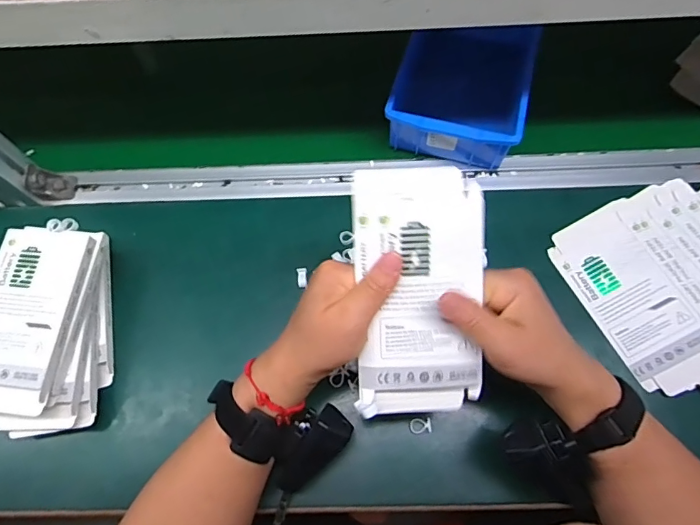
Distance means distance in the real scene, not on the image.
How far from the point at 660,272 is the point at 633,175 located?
12.8cm

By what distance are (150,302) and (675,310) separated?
1.617 feet

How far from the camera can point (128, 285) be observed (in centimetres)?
47.2

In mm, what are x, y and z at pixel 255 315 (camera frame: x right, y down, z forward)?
(-92, 51, 457)

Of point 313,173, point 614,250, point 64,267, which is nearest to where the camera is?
point 64,267

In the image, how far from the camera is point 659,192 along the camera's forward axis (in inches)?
18.26

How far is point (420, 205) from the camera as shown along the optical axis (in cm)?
32.4

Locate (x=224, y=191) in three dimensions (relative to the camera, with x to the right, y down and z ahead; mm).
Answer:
(-136, -76, 507)

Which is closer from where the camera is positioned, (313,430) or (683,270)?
(313,430)

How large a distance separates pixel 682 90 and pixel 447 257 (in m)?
0.403

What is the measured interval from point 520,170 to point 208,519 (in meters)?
0.439

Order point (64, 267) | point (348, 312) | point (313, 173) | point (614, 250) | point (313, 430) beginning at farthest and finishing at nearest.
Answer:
point (313, 173)
point (614, 250)
point (64, 267)
point (313, 430)
point (348, 312)

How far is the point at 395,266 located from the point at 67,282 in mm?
283

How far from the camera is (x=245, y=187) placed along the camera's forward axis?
51.1 centimetres

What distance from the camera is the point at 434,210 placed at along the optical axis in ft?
1.064

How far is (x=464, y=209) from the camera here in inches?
12.81

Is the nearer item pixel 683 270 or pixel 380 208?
pixel 380 208

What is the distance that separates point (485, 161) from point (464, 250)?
21.2 centimetres

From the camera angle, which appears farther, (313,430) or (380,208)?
(313,430)

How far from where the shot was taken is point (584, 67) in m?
0.543

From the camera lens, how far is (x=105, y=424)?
0.424 metres

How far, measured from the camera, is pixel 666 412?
421mm

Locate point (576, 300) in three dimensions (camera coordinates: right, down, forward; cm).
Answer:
(21.5, 3.6, 45.4)
